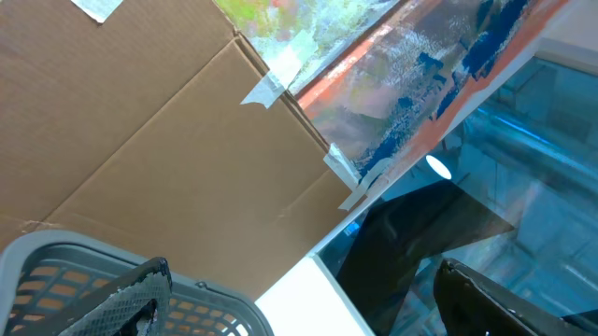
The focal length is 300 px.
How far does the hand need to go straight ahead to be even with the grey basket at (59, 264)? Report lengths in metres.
~0.195 meters.
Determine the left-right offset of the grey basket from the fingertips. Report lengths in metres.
Left by 0.284 meters.
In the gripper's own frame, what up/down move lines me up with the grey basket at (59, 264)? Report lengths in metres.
Down by 0.185 meters.
